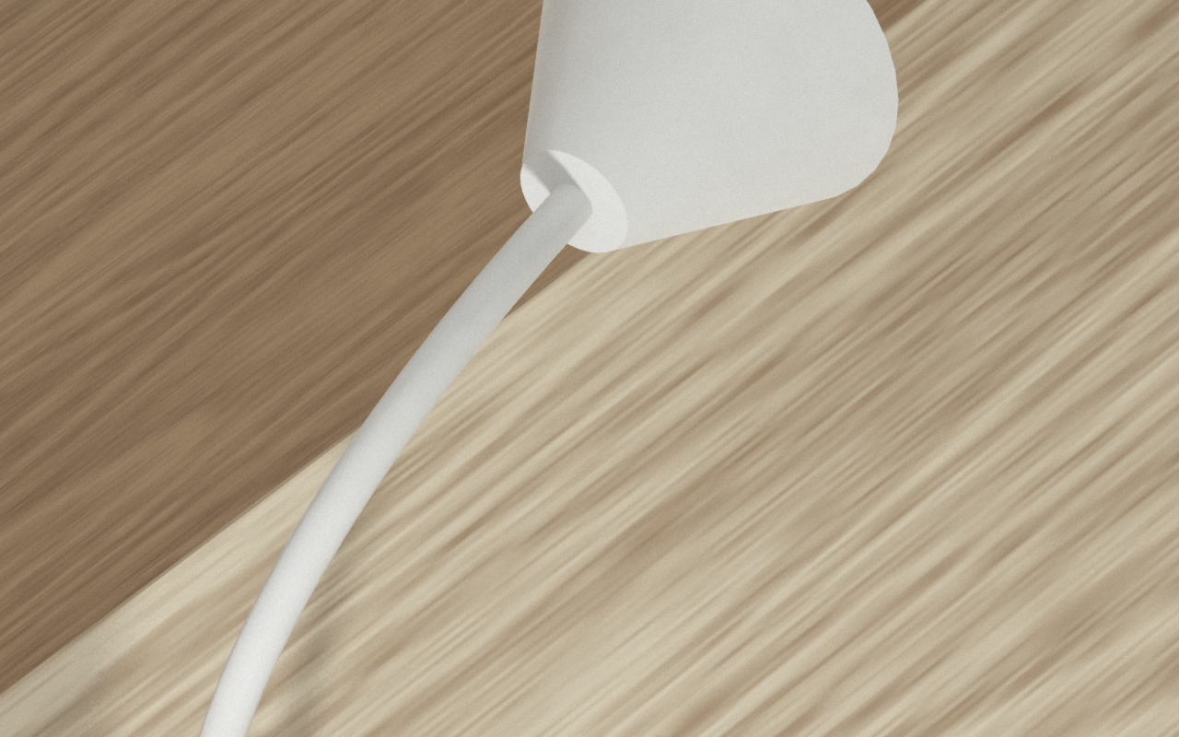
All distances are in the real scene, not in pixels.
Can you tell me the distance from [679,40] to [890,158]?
43.4 centimetres

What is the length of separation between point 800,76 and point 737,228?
1.326 feet

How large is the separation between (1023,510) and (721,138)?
0.422 m

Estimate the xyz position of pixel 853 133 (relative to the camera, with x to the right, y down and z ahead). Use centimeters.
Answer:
(8.5, -7.6, 100.9)

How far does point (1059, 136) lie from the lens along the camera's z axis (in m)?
1.401

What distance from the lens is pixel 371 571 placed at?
1.347 m

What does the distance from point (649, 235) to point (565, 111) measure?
4.8 centimetres

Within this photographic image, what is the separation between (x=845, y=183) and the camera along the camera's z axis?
1.037m

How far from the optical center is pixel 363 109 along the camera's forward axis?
85.09 inches

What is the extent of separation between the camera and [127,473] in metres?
2.091

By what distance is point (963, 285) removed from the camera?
1.382 metres

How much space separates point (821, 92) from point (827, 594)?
398 mm

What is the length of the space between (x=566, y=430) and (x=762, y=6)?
0.414 m

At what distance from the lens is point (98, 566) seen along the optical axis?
6.802ft

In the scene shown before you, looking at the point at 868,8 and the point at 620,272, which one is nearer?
the point at 868,8

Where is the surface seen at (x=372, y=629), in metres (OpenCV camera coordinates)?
(-0.093, 0.112, 1.340)

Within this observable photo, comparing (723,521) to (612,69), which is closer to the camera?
(612,69)

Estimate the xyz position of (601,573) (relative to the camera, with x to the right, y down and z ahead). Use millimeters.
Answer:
(5, 88, 1347)

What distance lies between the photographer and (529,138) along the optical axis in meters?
0.991

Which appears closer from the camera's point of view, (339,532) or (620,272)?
(339,532)

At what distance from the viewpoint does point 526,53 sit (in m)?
2.172
